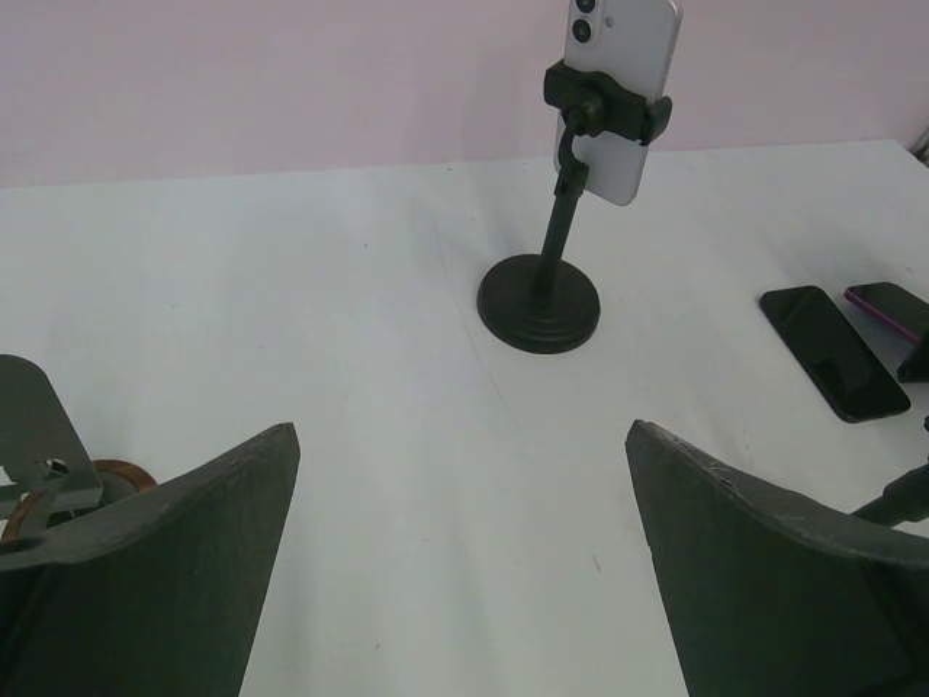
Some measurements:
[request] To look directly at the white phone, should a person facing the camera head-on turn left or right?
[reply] left
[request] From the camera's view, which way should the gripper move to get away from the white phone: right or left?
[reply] left
